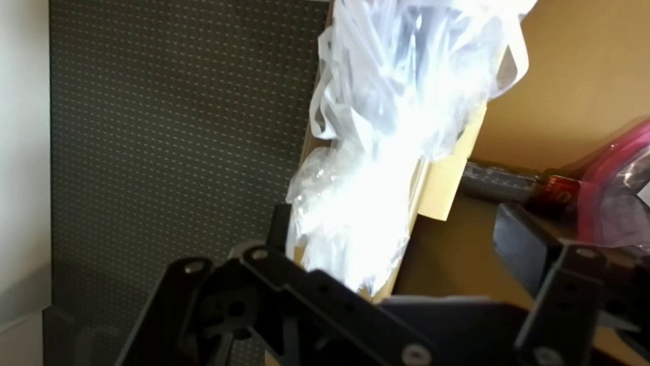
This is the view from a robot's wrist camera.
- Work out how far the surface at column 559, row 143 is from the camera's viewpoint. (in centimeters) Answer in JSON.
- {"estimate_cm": 46.5}
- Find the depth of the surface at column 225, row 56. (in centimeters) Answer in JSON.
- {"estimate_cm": 105.0}
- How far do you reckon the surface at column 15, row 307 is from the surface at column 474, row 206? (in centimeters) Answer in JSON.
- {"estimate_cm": 166.3}
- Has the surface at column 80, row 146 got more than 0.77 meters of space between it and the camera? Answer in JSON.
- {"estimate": true}
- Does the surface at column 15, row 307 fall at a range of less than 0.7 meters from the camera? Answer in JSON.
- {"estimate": false}
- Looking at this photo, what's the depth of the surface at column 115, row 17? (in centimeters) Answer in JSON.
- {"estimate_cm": 111.8}
